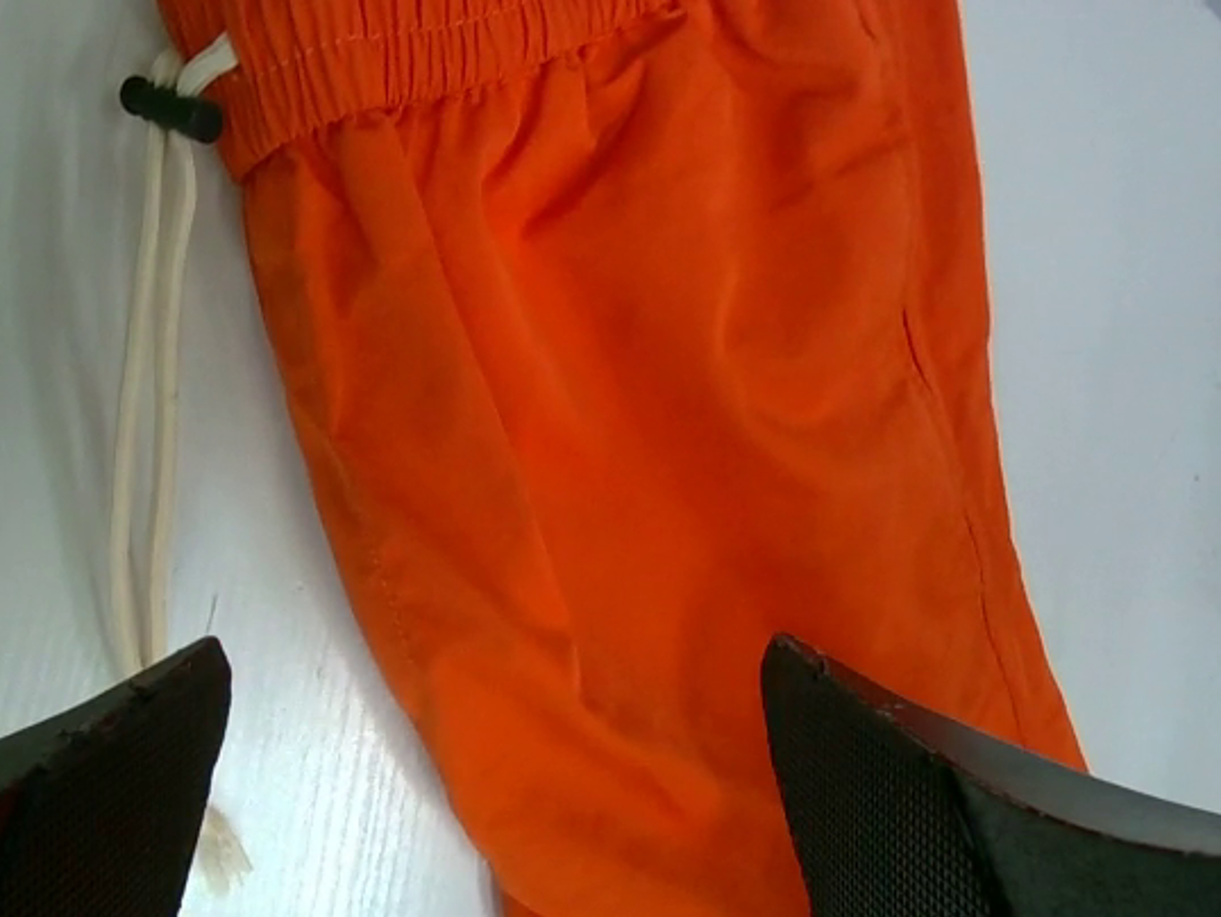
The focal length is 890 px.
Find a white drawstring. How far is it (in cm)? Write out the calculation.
Position in the image: (155, 323)
Opposite edges: (122, 398), (178, 402)
Apparent size = sqrt((178 - 122)**2 + (402 - 398)**2) = 56 px
True size ~ 1.4 cm
Distance = focal length * true size / apparent size = 890 * 1.4 / 56 = 22.2 cm
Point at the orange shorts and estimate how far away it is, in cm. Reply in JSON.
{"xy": [618, 273], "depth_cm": 26.1}
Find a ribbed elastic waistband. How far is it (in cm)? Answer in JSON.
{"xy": [325, 62], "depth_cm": 21.6}
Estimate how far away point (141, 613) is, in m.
0.23
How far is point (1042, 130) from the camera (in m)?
0.39
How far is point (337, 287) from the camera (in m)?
0.23
